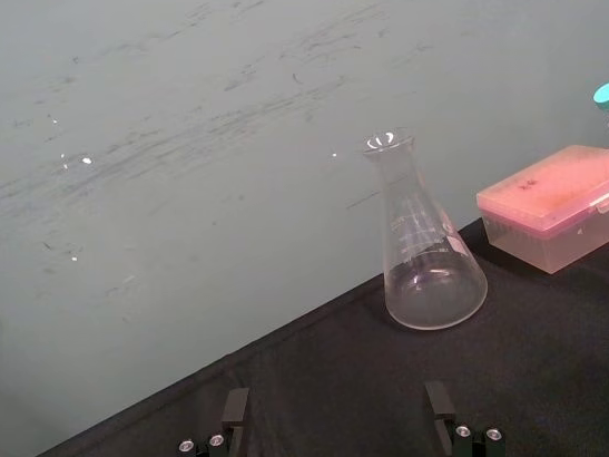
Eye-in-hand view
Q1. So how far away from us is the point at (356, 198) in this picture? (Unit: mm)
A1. Roughly 647 mm.

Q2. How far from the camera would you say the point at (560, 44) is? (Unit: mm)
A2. Its depth is about 656 mm.

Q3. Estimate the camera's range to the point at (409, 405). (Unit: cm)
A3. Close to 27.6 cm.

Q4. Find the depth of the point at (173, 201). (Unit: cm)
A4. 58.5 cm or so.

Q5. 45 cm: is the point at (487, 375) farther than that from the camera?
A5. No.

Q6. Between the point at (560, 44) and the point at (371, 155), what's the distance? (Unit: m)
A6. approx 0.531 m

